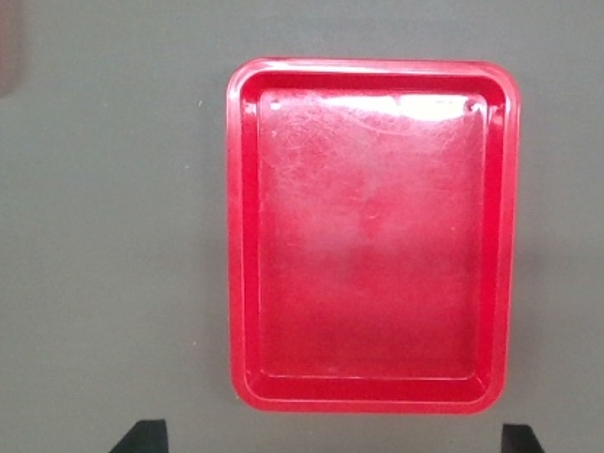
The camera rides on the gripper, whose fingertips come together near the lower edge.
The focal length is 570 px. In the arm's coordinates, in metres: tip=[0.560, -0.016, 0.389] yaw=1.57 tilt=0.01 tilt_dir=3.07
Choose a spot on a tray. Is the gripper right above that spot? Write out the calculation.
Tray: at (370, 237)
Where the gripper would land: (363, 247)
Offset right in the picture ≈ 0.007 m
Offset up in the picture ≈ 0.010 m
Picture right, in the arm's axes = (cos(yaw), sin(yaw)) = (cos(1.57), sin(1.57)) = (0.001, 1.000)
Picture up, in the arm's axes = (-sin(yaw), cos(yaw)) = (-1.000, 0.001)
Move = offset right × picture right + offset up × picture up = 0.007 × (0.001, 1.000) + 0.010 × (-1.000, 0.001) = (-0.010, 0.007) m
New position = tip + move = (0.560, -0.016) + (-0.010, 0.007) = (0.550, -0.009) m
Length of the move = √((-0.010)² + 0.007²) = 0.012 m
Lined up (within 0.02 m)? 0.012 < 0.02, so yes
